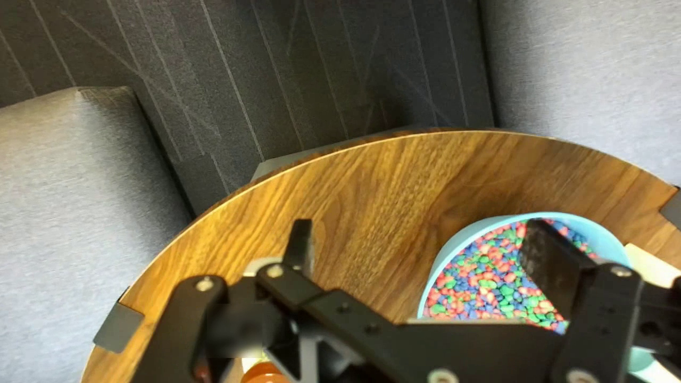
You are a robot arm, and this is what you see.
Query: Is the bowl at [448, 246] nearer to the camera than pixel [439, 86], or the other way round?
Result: the bowl at [448, 246]
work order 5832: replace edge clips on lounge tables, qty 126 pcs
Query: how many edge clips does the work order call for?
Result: 126 pcs
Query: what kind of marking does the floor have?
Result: the dark floor has thin, lighter lines running across it.
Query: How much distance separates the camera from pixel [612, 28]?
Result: 88.4 cm
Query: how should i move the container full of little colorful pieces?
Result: keep it level and lift it slowly so the little pieces don't spill out.
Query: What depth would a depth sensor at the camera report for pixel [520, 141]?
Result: 32.7 cm
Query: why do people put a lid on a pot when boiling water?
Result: the lid traps heat and steam, so the water boils faster.
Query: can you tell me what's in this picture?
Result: a robot gripper is over a round wooden table holding a light blue bowl of small colorful pieces, with grey upholstered seats and a dark carpet around it.
